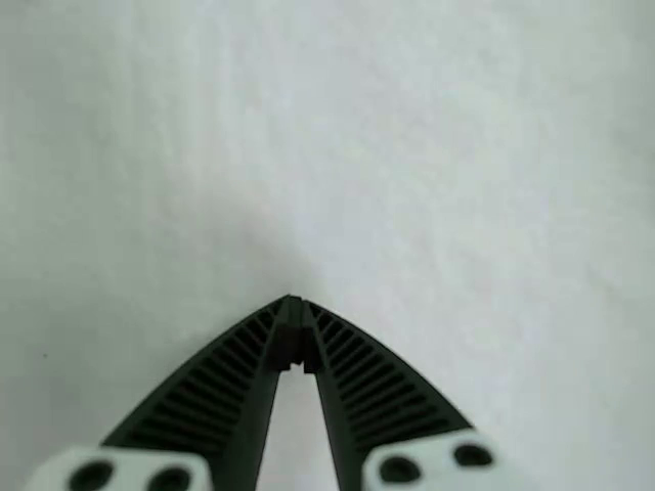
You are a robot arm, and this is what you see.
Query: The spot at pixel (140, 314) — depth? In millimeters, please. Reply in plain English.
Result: The camera sees the spot at pixel (140, 314) at a depth of 135 mm.
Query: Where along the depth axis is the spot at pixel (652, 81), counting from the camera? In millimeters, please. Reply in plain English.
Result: Looking through the camera, the spot at pixel (652, 81) is about 109 mm away.
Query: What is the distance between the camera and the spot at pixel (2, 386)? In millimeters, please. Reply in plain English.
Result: The camera sees the spot at pixel (2, 386) at a depth of 144 mm.
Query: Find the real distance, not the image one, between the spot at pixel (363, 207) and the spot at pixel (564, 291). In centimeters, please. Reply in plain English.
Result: The 3D distance between the spot at pixel (363, 207) and the spot at pixel (564, 291) comes to 5.6 cm.
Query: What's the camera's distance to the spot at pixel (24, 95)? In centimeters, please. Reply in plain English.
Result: The range from the camera to the spot at pixel (24, 95) is 12.8 cm.
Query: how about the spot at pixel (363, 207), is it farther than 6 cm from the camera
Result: yes
